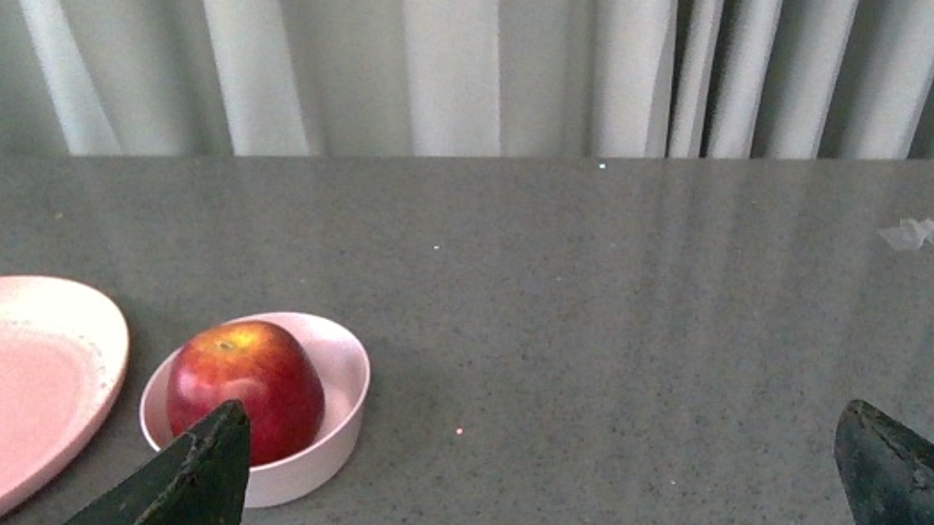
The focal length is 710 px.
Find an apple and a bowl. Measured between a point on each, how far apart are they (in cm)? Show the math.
Apple: pixel (252, 361), depth: about 35.6 cm
Bowl: pixel (283, 481), depth: about 35.1 cm
Gap across the image: about 6.1 cm
Depth gap = 35.6 - 35.1 = 0.5 cm
Straight-line distance = sqrt(gap across the image^2 + depth gap^2) = sqrt(6.1^2 + 0.5^2) = 6.1 cm
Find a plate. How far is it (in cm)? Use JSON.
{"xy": [16, 356], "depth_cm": 46.4}
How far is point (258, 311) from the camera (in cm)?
51.1
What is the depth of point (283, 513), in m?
0.363
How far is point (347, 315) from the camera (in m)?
0.507
